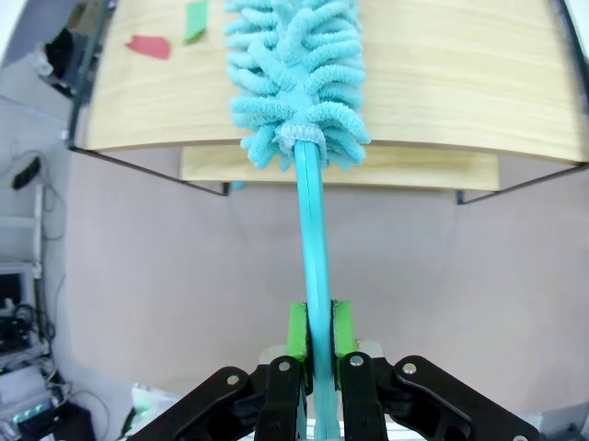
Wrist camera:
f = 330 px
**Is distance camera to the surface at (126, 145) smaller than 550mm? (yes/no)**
yes

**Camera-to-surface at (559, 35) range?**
around 175mm

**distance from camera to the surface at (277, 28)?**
around 140mm

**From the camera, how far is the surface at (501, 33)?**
around 184mm

